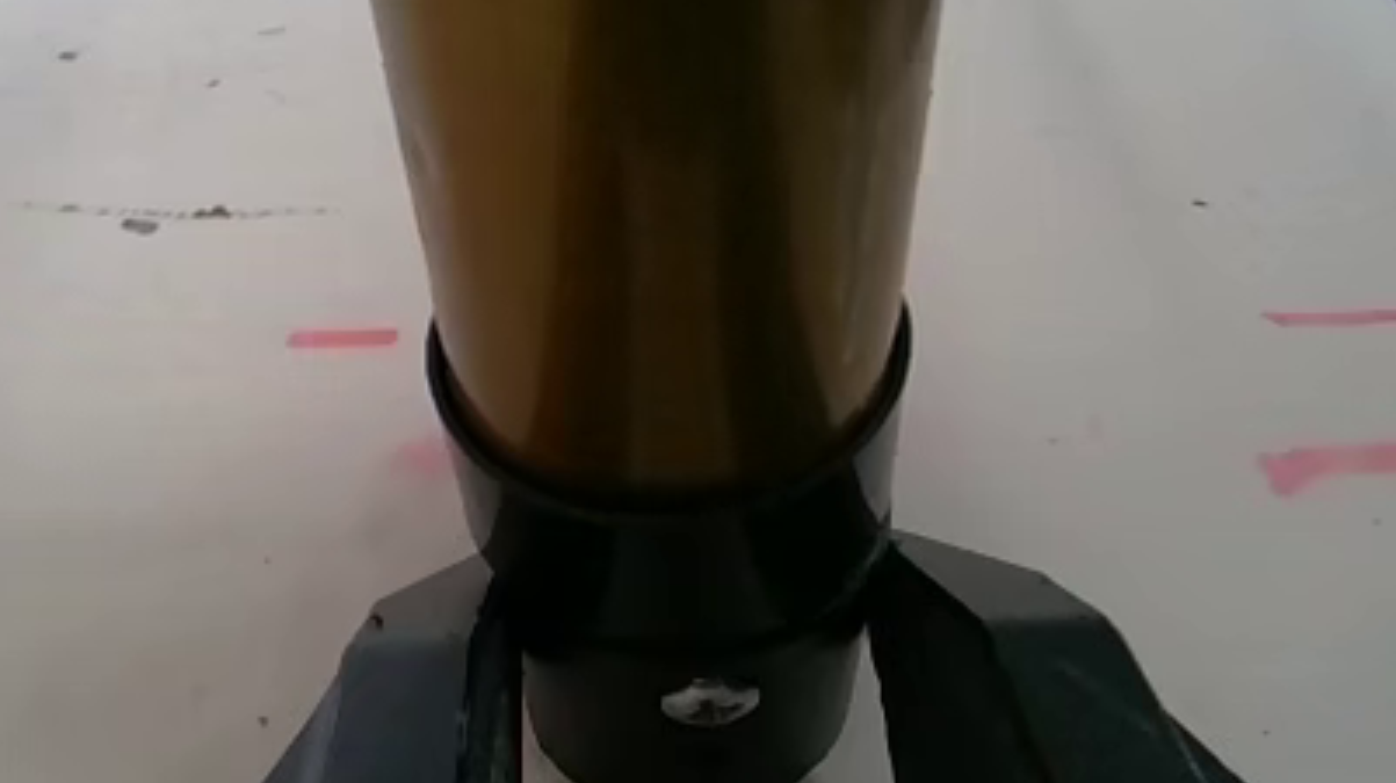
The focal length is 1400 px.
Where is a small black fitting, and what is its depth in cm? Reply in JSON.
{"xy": [684, 628], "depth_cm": 8.5}
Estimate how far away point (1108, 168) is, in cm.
15.6
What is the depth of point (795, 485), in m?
0.079
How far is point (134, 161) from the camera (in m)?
0.155
